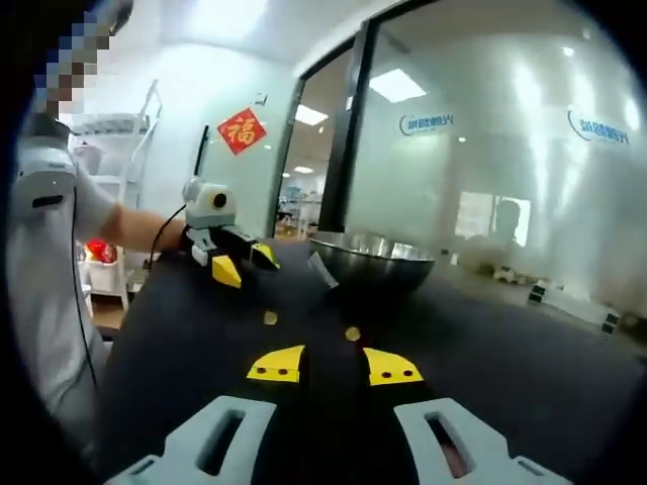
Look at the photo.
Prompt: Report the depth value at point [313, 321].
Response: about 0.236 m

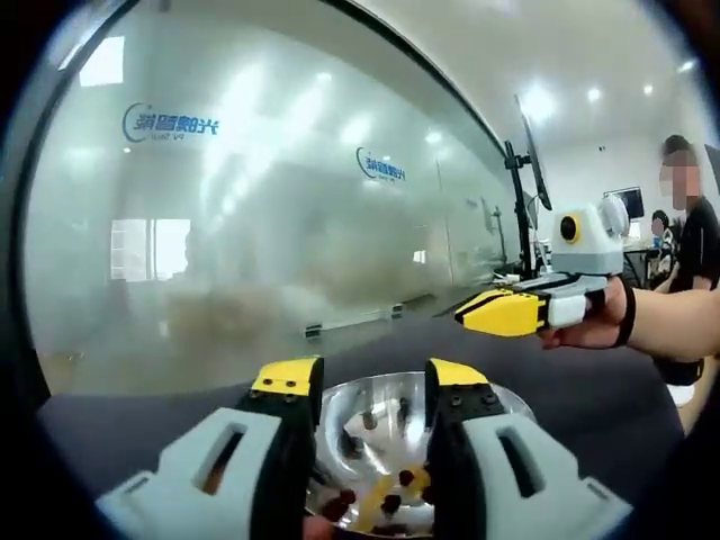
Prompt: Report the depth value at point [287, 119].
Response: about 0.504 m

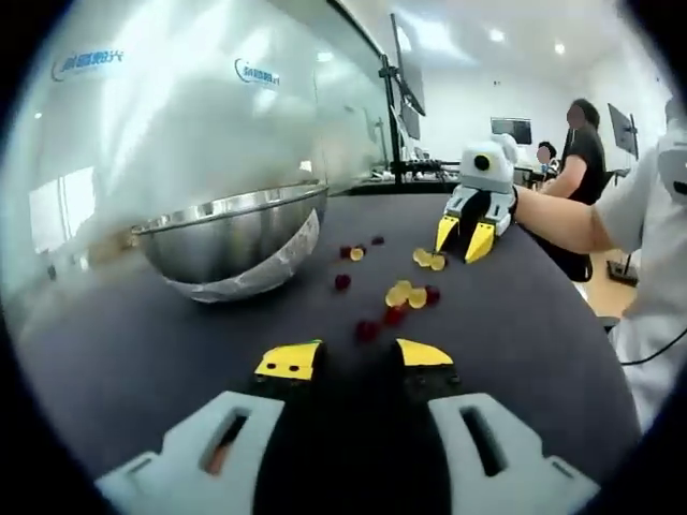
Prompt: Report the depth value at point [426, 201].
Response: about 0.607 m

